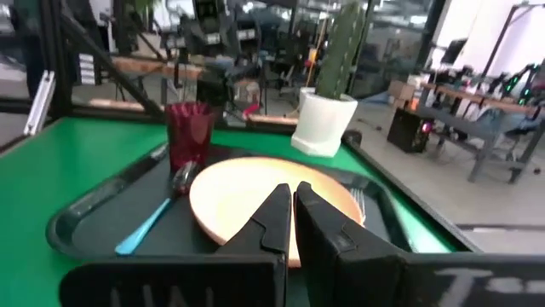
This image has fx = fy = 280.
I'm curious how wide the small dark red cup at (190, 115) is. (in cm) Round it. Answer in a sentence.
The breadth of the small dark red cup at (190, 115) is about 7 centimetres.
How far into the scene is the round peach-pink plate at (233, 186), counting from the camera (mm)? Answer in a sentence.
From the lens, the round peach-pink plate at (233, 186) is about 465 millimetres away.
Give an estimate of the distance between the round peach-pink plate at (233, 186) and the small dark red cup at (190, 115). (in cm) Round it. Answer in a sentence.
The Euclidean distance from the round peach-pink plate at (233, 186) to the small dark red cup at (190, 115) measures 14 centimetres.
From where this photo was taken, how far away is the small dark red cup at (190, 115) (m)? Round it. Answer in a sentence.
The small dark red cup at (190, 115) lies at roughly 0.45 metres from the camera.
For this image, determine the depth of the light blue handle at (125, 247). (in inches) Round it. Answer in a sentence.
The light blue handle at (125, 247) has a depth from the camera of 13 inches.
